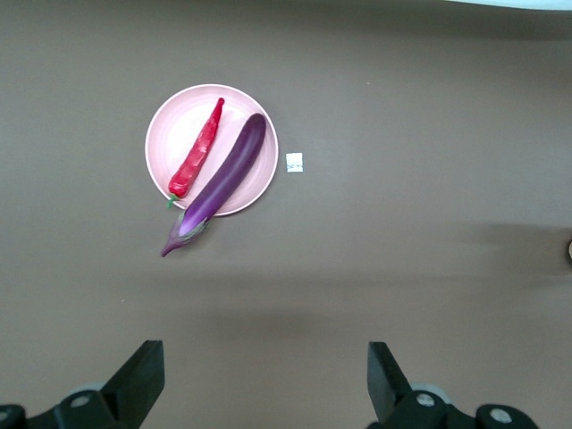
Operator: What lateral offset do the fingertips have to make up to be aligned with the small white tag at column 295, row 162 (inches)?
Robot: It comes to 0.8 inches to the right.
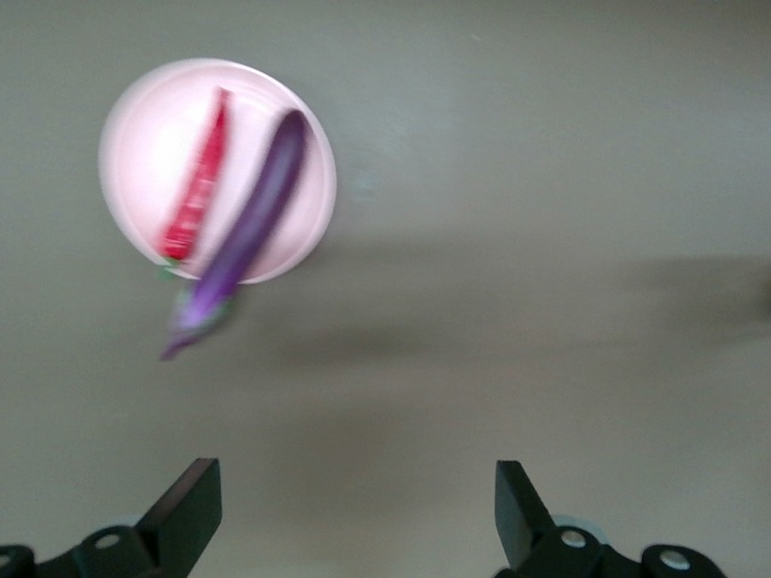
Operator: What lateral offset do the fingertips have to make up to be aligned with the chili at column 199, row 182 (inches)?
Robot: It comes to 6.3 inches to the left.
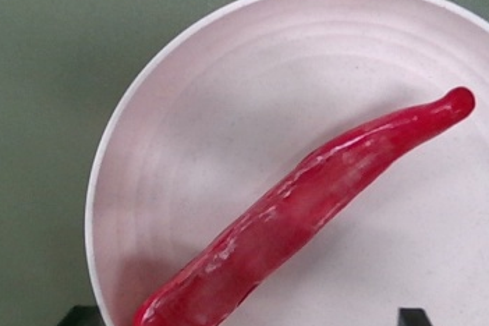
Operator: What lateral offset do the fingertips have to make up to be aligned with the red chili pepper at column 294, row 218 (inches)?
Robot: It comes to 0.6 inches to the right.
